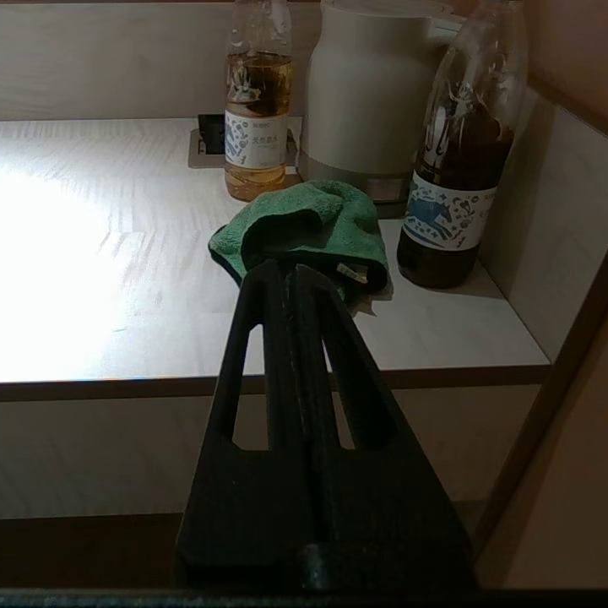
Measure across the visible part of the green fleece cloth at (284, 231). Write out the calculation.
Real size ≈ 13.6 cm
Edges: (229, 221), (384, 249)
Size in the image = √((384 - 229)² + (249 - 221)²) = 158 px
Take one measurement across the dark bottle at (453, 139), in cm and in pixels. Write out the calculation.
Real size ≈ 6.0 cm
Edges: (424, 132), (508, 152)
Size in the image = √((508 - 424)² + (152 - 132)²) = 86 px
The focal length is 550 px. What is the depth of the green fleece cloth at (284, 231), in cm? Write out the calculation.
Depth = focal length × real size / size in the image = 550 × 13.6 / 158 = 47.3 cm
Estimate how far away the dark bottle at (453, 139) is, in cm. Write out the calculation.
Depth = focal length × real size / size in the image = 550 × 6.0 / 86 = 38.4 cm
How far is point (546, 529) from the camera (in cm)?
44.7
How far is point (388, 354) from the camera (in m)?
0.398
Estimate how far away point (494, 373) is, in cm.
39.4
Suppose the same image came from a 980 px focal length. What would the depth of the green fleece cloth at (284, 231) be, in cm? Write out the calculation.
Depth = focal length × real size / size in the image = 980 × 13.6 / 158 = 84.4 cm
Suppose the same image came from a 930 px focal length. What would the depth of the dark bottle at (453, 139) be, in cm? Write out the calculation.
Depth = focal length × real size / size in the image = 930 × 6.0 / 86 = 64.9 cm
